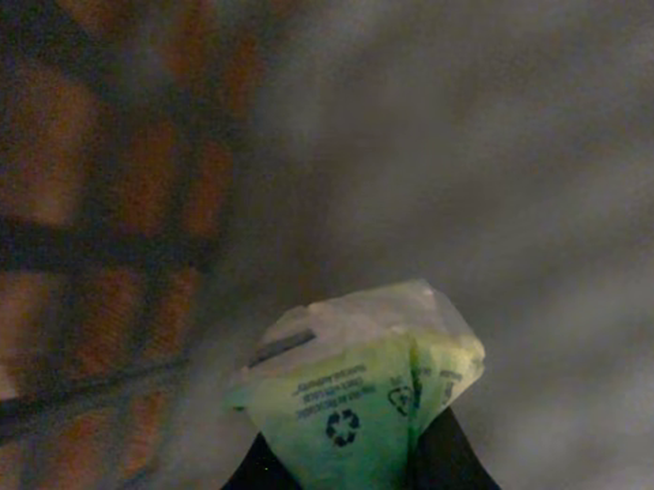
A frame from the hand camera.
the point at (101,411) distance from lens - 112 millimeters
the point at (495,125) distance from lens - 118 millimeters
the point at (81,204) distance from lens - 95 millimeters
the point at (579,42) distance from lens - 111 millimeters
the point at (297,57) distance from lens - 128 millimeters
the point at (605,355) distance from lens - 112 millimeters
